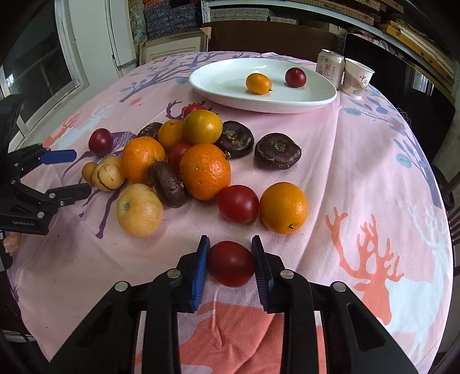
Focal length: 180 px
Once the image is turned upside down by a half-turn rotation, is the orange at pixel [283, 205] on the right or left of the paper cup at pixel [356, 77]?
right
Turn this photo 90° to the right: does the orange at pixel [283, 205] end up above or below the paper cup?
above
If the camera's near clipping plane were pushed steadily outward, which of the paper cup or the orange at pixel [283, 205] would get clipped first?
the orange
